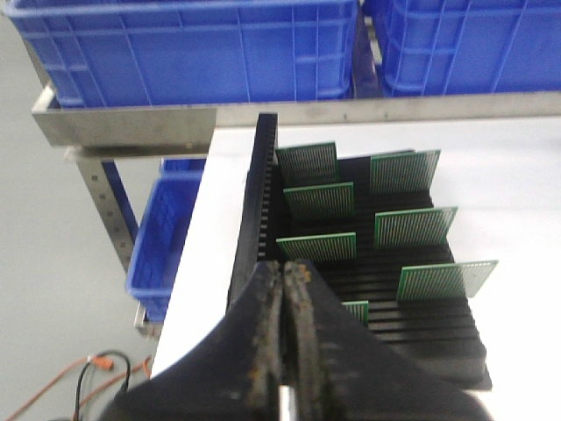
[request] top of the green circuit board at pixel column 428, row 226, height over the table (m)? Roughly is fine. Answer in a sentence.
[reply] Measured up from the table, the highest point of the green circuit board at pixel column 428, row 226 is at 0.09 m.
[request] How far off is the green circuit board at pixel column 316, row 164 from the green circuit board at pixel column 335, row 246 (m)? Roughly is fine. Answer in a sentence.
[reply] Between the green circuit board at pixel column 335, row 246 and the green circuit board at pixel column 316, row 164, the distance is 0.12 m.
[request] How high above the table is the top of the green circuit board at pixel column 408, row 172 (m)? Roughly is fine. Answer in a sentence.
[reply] The top of the green circuit board at pixel column 408, row 172 is 0.09 m above the table.
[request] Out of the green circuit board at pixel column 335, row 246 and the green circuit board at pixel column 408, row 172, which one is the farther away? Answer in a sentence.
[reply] In terms of distance to the camera, between the green circuit board at pixel column 335, row 246 and the green circuit board at pixel column 408, row 172 the larger belongs to the green circuit board at pixel column 408, row 172.
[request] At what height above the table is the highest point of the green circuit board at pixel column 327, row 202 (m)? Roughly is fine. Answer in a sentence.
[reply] Measured up from the table, the highest point of the green circuit board at pixel column 327, row 202 is at 0.09 m.
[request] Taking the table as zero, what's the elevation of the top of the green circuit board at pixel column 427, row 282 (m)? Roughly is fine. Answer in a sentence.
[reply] The top of the green circuit board at pixel column 427, row 282 is 0.10 m above the table.
